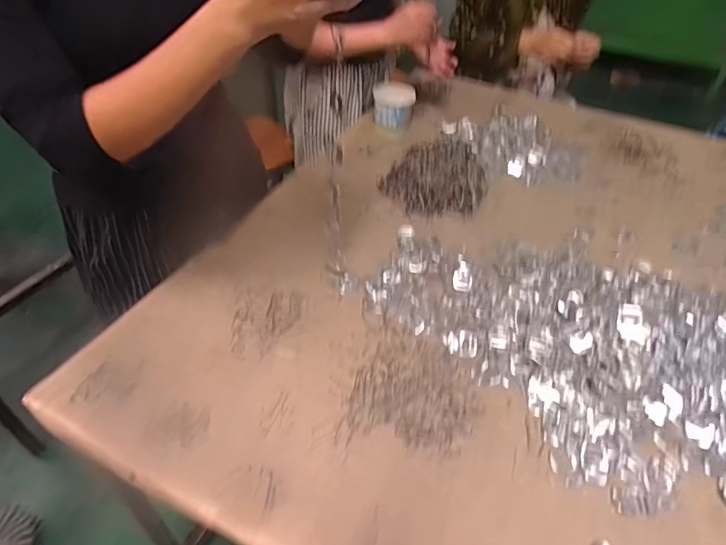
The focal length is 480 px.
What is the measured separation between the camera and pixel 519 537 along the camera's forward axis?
1.587ft

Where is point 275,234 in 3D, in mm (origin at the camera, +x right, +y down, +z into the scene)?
(-146, -63, 792)

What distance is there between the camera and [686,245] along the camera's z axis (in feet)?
2.740

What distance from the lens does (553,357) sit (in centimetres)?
60.6

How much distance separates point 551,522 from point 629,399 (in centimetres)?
19.2

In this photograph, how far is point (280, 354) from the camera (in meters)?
0.628

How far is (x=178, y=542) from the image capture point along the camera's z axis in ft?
3.361

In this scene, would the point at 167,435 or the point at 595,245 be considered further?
the point at 595,245

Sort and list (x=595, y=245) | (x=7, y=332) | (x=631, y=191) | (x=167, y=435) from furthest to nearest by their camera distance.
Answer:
1. (x=7, y=332)
2. (x=631, y=191)
3. (x=595, y=245)
4. (x=167, y=435)

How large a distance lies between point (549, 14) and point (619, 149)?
1.719 feet

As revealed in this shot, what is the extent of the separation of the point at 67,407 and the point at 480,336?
1.708 ft

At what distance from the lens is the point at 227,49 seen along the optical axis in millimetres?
450

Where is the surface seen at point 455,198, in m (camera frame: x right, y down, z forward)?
(0.165, -0.132, 0.848)

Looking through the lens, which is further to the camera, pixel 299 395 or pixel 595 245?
pixel 595 245

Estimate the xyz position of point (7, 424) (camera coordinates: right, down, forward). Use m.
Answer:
(-0.972, 0.416, 1.301)

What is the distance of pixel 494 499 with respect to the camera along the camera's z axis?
51.1cm

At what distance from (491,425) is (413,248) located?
318 mm

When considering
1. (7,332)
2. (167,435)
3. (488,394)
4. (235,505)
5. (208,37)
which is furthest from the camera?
(7,332)

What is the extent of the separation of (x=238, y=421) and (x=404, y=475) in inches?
7.86

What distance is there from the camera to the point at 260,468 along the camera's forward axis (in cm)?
51.5

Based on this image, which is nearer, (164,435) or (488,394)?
(164,435)

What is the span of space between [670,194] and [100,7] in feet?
3.321

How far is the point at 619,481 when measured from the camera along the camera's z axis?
1.707ft
